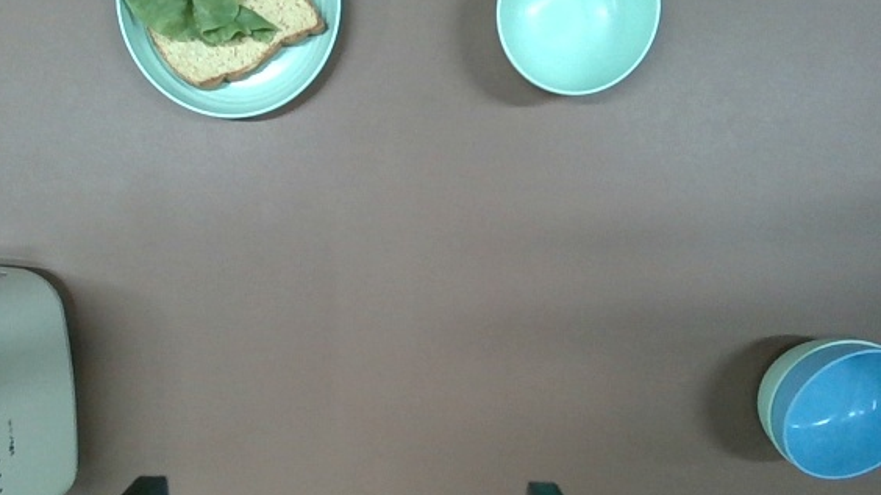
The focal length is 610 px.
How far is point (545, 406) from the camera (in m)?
0.619
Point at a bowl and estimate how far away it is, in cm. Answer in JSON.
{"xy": [580, 2], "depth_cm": 53.7}
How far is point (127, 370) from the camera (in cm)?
62.1
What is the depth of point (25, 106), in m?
0.572
